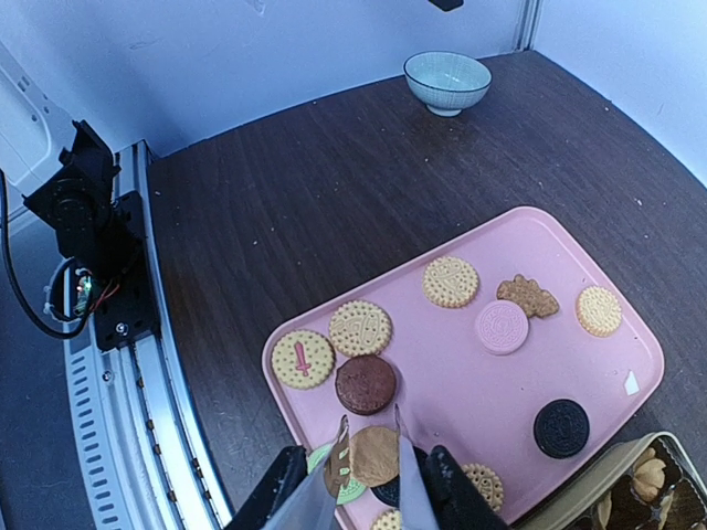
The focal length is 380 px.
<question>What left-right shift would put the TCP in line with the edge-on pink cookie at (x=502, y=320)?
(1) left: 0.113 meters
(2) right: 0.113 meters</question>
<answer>2</answer>
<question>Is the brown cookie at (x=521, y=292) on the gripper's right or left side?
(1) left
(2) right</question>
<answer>2</answer>
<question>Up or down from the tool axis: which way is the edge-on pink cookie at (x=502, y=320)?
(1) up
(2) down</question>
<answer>2</answer>
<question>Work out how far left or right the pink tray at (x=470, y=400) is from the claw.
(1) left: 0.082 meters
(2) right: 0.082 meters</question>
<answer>2</answer>
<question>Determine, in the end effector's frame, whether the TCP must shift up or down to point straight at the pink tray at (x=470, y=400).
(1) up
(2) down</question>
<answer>2</answer>
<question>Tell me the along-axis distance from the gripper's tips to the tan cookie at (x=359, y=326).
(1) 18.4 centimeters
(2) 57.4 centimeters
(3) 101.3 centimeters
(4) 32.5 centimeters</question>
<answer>1</answer>
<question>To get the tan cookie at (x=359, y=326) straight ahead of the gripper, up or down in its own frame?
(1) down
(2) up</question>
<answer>1</answer>
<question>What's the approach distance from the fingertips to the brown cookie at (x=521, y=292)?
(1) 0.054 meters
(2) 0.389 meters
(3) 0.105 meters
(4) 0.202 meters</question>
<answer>4</answer>
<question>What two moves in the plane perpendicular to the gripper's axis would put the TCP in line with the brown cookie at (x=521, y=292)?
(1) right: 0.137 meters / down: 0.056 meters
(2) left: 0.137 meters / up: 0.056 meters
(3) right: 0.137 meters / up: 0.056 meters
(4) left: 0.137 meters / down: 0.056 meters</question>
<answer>1</answer>
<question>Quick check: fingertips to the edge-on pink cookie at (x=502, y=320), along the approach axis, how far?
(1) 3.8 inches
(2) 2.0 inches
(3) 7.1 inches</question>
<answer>3</answer>
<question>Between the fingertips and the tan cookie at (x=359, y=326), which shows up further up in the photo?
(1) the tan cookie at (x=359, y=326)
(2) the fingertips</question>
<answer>1</answer>
